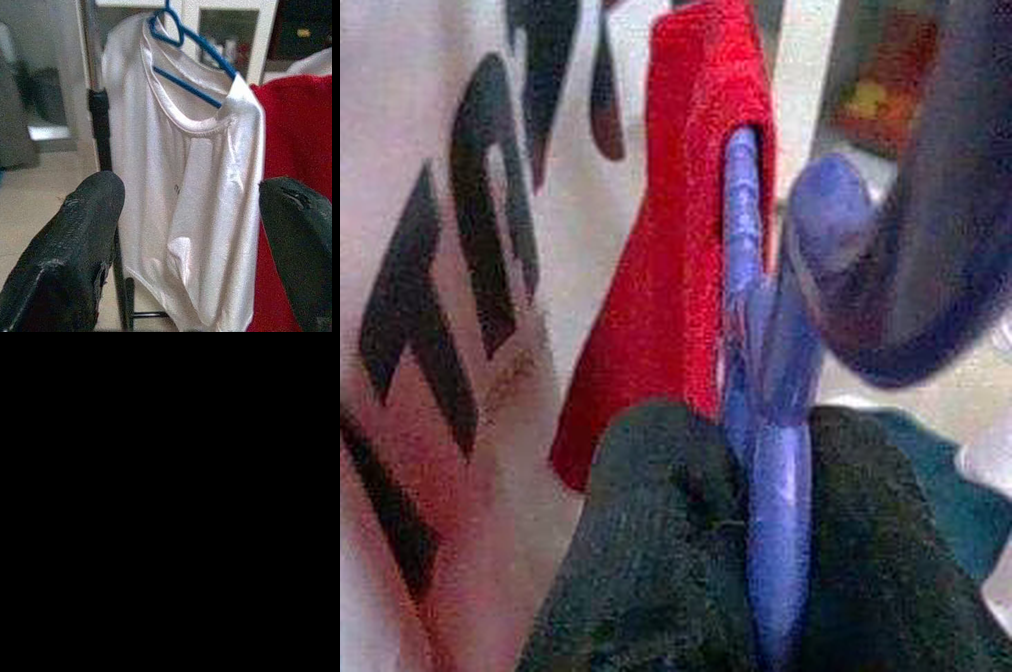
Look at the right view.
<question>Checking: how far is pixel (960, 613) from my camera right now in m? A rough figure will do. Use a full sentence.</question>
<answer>Pixel (960, 613) is at a depth of 0.06m.</answer>
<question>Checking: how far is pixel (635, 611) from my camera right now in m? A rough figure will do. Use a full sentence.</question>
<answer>Pixel (635, 611) is at a depth of 0.06m.</answer>
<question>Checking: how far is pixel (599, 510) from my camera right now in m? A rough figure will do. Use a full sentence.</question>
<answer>Pixel (599, 510) is at a depth of 0.07m.</answer>
